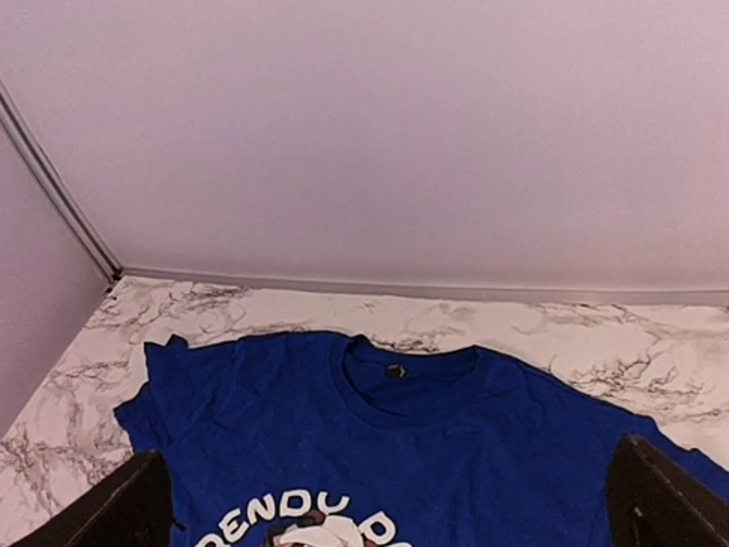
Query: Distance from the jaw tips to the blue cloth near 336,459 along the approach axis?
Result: 23.6 centimeters
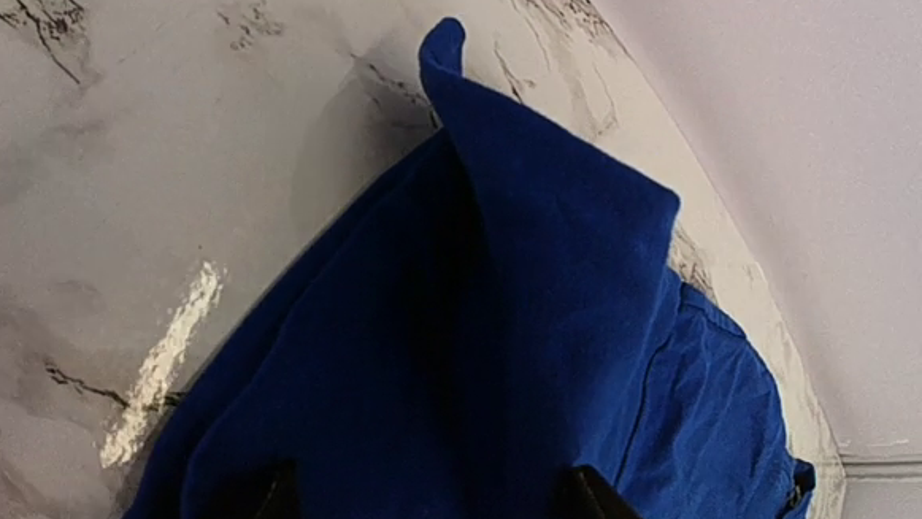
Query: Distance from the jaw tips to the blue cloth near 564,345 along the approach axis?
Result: 2.1 centimeters
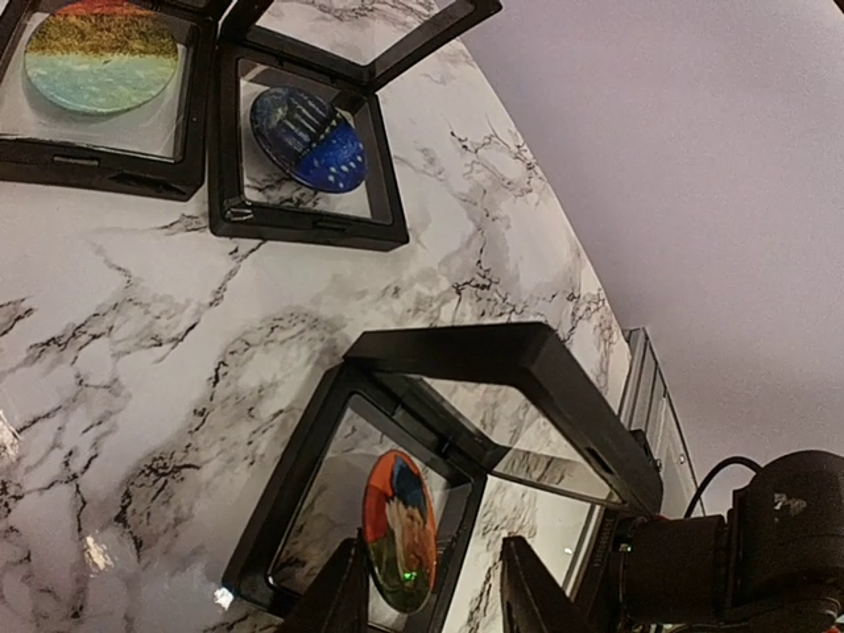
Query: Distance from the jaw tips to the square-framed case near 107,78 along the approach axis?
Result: 3.5 centimeters
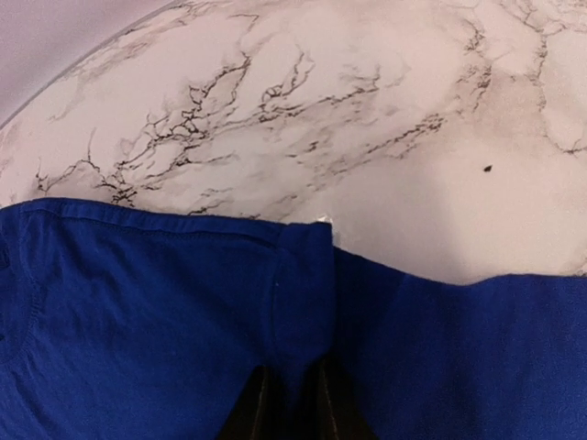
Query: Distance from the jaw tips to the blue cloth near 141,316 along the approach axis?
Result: 2.2 centimeters
